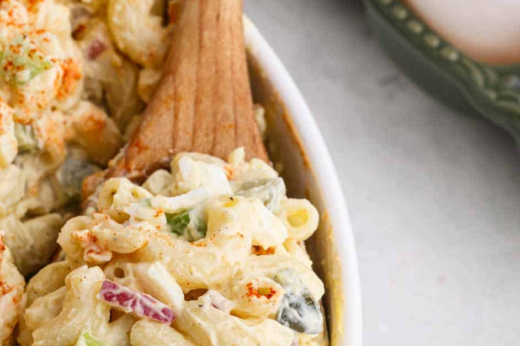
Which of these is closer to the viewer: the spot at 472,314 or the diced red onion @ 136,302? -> The diced red onion @ 136,302
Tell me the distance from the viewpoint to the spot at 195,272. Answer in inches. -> 13.4 in
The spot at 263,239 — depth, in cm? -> 35.0 cm
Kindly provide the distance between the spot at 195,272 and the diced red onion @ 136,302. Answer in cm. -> 1.4 cm
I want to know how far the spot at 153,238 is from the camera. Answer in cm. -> 34.4 cm
